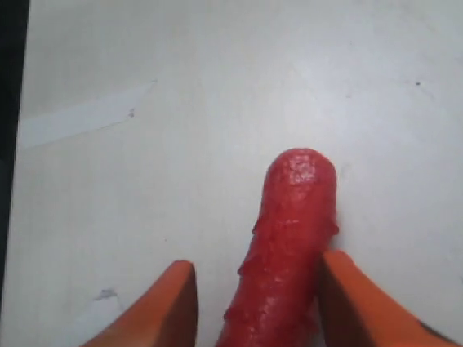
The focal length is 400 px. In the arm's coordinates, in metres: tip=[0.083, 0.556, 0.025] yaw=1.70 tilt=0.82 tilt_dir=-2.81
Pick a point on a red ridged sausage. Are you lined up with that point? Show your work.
Red ridged sausage: pixel (282, 270)
Spot straight below the gripper: (261, 291)
Error right in the picture ≈ 0.007 m
Error up in the picture ≈ 0.006 m
Picture right, in the arm's axes = (cos(yaw), sin(yaw)) = (cos(1.70), sin(1.70)) = (-0.129, 0.992)
Picture up, in the arm's axes = (-sin(yaw), cos(yaw)) = (-0.992, -0.129)
Move = error right × picture right + error up × picture up = 0.007 × (-0.129, 0.992) + 0.006 × (-0.992, -0.129) = (-0.007, 0.006) m
New position = tip + move = (0.083, 0.556) + (-0.007, 0.006) = (0.076, 0.562) m
Length of the move = √((-0.007)² + 0.006²) = 0.009 m
Lined up (within 0.02 m)? 0.009 < 0.02, so yes
